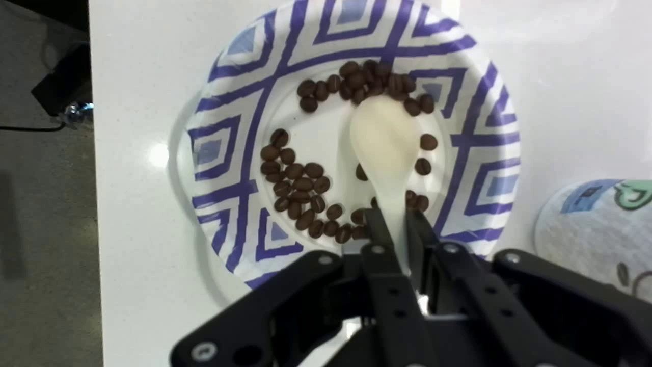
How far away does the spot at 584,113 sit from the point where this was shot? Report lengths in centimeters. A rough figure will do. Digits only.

20

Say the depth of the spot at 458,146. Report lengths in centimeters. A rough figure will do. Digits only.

19

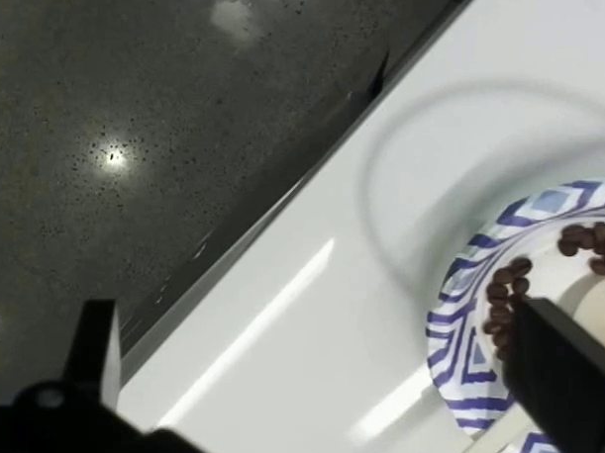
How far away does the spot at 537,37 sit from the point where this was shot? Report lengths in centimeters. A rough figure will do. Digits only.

35

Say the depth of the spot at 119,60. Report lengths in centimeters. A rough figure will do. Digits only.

125

